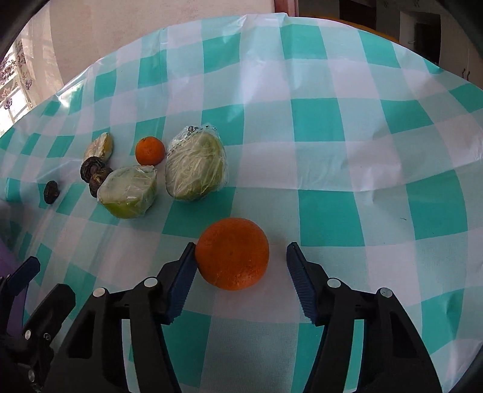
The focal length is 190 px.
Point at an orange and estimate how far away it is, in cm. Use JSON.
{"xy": [232, 253], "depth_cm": 9.7}
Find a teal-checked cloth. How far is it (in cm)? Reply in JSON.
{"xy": [354, 145], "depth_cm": 16.8}
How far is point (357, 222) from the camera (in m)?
0.140
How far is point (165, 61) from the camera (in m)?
0.203
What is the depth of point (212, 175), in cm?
14.0
